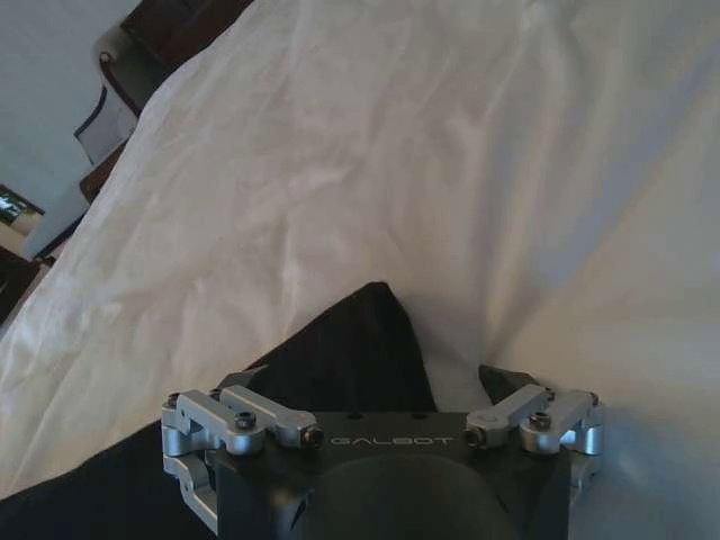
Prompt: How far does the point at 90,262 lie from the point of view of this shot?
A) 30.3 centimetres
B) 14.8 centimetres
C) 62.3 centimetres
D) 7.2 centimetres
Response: C

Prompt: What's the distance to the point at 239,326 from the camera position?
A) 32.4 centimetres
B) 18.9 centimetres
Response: A

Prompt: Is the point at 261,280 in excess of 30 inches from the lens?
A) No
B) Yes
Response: A

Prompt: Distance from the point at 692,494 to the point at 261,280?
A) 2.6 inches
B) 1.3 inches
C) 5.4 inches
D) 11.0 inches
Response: D

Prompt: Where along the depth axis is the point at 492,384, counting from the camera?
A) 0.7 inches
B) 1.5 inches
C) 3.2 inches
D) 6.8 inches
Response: D

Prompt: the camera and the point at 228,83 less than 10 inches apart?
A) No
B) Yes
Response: A

